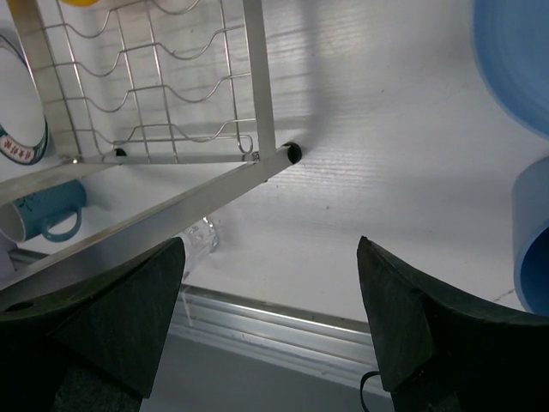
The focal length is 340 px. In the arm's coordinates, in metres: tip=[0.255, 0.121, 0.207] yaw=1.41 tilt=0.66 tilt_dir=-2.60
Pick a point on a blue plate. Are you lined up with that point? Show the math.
Blue plate: pixel (509, 27)
Going straight down, the gripper lands at: (373, 152)
Gap right in the picture ~ 0.086 m
Gap up in the picture ~ 0.099 m
Picture right, in the arm's axes = (cos(yaw), sin(yaw)) = (cos(1.41), sin(1.41)) = (0.160, 0.987)
Picture up, in the arm's axes = (-sin(yaw), cos(yaw)) = (-0.987, 0.160)
Move = gap right * picture right + gap up * picture up = 0.086 * (0.160, 0.987) + 0.099 * (-0.987, 0.160) = (-0.084, 0.101) m
Target = tip + move = (0.255, 0.121) + (-0.084, 0.101) = (0.171, 0.222) m
Distance to move = sqrt((-0.084)**2 + 0.101**2) = 0.131 m
Lined up (within 0.02 m)? 0.131 >= 0.02, so no
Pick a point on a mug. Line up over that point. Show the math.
Mug: pixel (530, 193)
Going straight down, the gripper lands at: (373, 152)
Gap right in the picture ~ 0.116 m
Gap up in the picture ~ -0.003 m
Picture right, in the arm's axes = (cos(yaw), sin(yaw)) = (cos(1.41), sin(1.41)) = (0.160, 0.987)
Picture up, in the arm's axes = (-sin(yaw), cos(yaw)) = (-0.987, 0.160)
Move = gap right * picture right + gap up * picture up = 0.116 * (0.160, 0.987) + (-0.003) * (-0.987, 0.160) = (0.022, 0.114) m
Target = tip + move = (0.255, 0.121) + (0.022, 0.114) = (0.277, 0.235) m
Distance to move = sqrt(0.022**2 + 0.114**2) = 0.116 m
Lined up already (within 0.02 m)? 0.116 >= 0.02, so no
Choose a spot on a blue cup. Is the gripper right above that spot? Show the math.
Blue cup: pixel (27, 218)
Going straight down, the gripper lands at: (373, 152)
Gap right in the picture ~ -0.426 m
Gap up in the picture ~ -0.111 m
Picture right, in the arm's axes = (cos(yaw), sin(yaw)) = (cos(1.41), sin(1.41)) = (0.160, 0.987)
Picture up, in the arm's axes = (-sin(yaw), cos(yaw)) = (-0.987, 0.160)
Move = gap right * picture right + gap up * picture up = -0.426 * (0.160, 0.987) + (-0.111) * (-0.987, 0.160) = (0.041, -0.438) m
Target = tip + move = (0.255, 0.121) + (0.041, -0.438) = (0.296, -0.317) m
Distance to move = sqrt(0.041**2 + (-0.438)**2) = 0.440 m
Lined up (within 0.02 m)? 0.440 >= 0.02, so no
